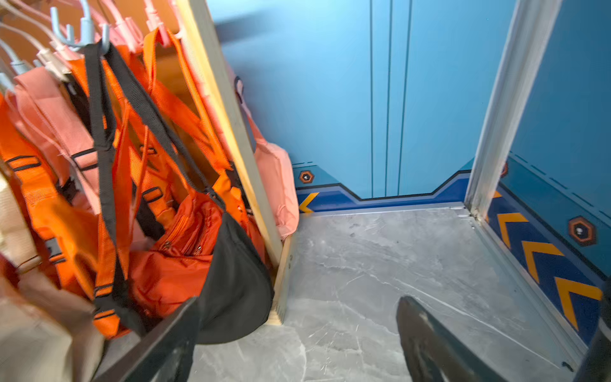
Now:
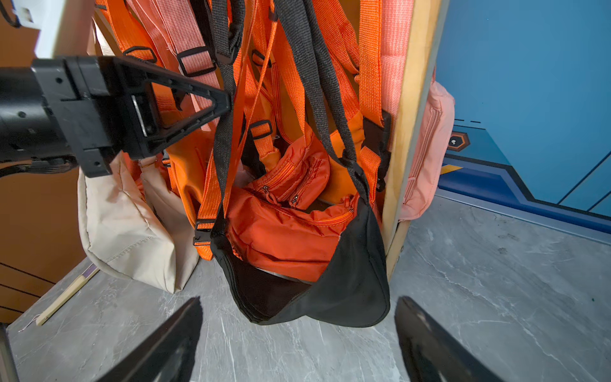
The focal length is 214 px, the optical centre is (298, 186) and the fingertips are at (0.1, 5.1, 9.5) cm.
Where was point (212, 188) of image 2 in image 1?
[107, 249]
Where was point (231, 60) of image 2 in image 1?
[107, 148]
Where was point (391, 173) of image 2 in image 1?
[248, 196]
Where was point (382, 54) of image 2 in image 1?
[218, 132]
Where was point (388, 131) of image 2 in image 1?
[236, 171]
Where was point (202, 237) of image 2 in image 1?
[103, 304]
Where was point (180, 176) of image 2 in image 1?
[69, 247]
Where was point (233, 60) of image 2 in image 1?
[109, 148]
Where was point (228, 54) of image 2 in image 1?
[104, 145]
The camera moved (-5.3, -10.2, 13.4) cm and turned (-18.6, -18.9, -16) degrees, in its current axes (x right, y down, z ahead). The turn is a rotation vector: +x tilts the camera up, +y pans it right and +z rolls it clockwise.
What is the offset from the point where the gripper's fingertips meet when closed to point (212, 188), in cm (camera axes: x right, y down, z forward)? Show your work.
Match in image 1: (107, 249)
Lens distortion: small, but non-square pixels can throw off triangulation
Estimated depth ≈ 26.7 cm
Right of the camera = (x - centre x) * depth / focal length = (212 - 298) * 26.7 / 214 = -10.7 cm
Down from the camera = (y - centre y) * depth / focal length = (188 - 186) * 26.7 / 214 = 0.2 cm
From the fingertips = (right, down, depth) - fingertips = (-10.7, 0.2, 26.7) - (0.1, 5.1, 9.5) = (-10.8, -4.9, 17.2) cm
Between the fingers? no
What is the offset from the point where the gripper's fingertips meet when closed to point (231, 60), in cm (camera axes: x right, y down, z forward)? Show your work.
Match in image 1: (107, 148)
Lens distortion: small, but non-square pixels can throw off triangulation
Estimated depth ≈ 18.1 cm
Right of the camera ≈ -5.7 cm
Down from the camera ≈ -10.0 cm
From the fingertips = (right, down, depth) - fingertips = (-5.7, -10.0, 18.1) - (0.1, 5.1, 9.5) = (-5.8, -15.1, 8.6) cm
Between the fingers? no
